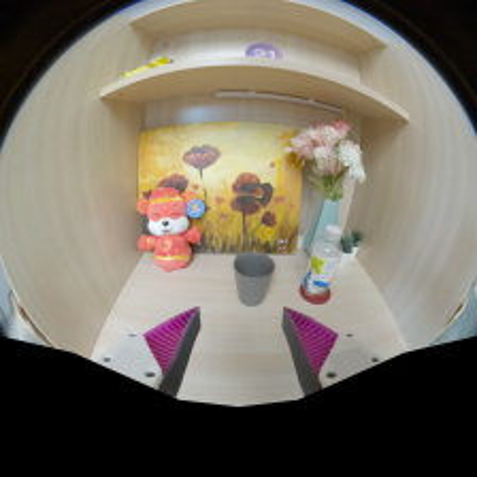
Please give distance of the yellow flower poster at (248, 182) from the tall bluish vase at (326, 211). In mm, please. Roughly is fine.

I get 237 mm.

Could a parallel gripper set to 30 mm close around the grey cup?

No.

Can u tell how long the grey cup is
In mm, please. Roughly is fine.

Probably 117 mm.

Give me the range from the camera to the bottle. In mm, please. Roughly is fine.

Maybe 363 mm.

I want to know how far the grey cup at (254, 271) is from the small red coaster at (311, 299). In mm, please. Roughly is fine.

It comes to 163 mm.

